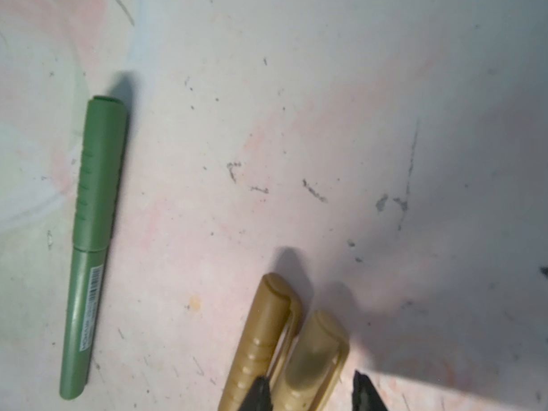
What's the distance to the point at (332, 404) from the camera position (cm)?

10.6 centimeters

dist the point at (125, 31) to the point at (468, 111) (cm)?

12.4 centimeters

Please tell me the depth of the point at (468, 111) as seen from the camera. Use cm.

7.9 centimeters

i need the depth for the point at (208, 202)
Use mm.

118 millimeters

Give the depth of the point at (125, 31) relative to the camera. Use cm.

12.5 centimeters

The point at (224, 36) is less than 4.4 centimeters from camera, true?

no

